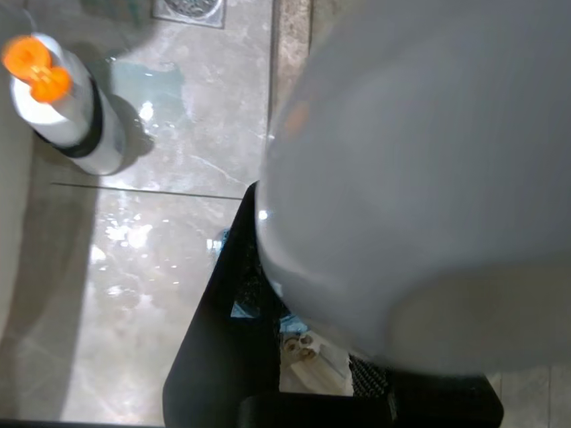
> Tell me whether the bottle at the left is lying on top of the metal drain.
No, it's not on the drain.
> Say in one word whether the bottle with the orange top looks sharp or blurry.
Blurry
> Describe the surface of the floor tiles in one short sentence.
The tiles are grey with faint pale veins and shiny, wet-looking patches.
> In terms of distance from the camera, by what margin does the surface at (49,197) exceed the orange cap @ (51,84)? No need to be exact. Reply in plain English.
Along the depth axis, the surface at (49,197) lies beyond the orange cap @ (51,84) by 25cm.
> In the actual world, the surface at (106,29) is how far from the orange cap @ (51,84)? No need to be exact. Reply in plain English.
Straight-line distance, the surface at (106,29) to the orange cap @ (51,84): 34cm.
